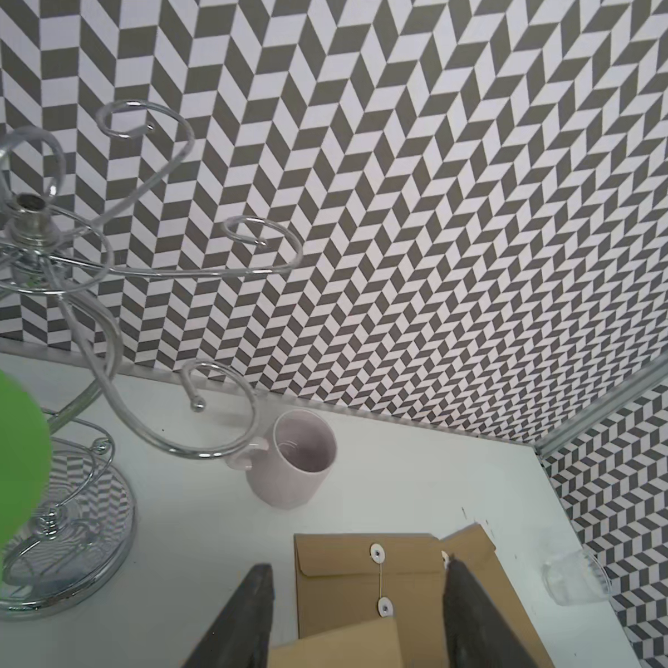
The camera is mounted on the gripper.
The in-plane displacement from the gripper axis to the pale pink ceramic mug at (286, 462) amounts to 64 mm left and 223 mm down.
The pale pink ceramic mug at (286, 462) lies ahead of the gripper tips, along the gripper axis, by 290 mm.
